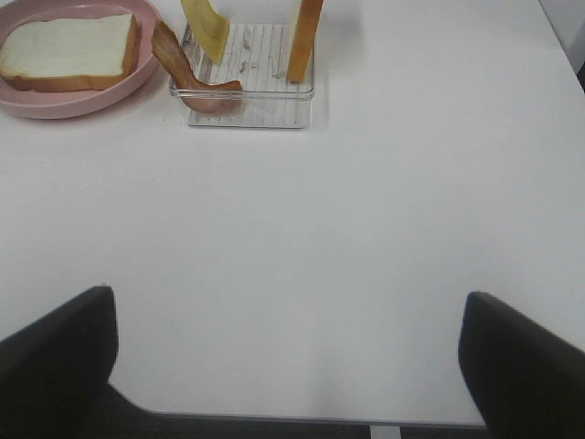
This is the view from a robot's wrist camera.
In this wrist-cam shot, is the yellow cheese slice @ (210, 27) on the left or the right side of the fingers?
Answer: Left
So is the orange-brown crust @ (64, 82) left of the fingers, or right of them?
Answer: Left
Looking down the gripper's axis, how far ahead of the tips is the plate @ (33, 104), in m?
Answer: 0.339 metres
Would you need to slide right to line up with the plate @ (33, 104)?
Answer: No
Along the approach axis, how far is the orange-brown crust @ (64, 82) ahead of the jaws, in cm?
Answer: 38.2 centimetres
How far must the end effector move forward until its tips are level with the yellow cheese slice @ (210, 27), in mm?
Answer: 434 millimetres
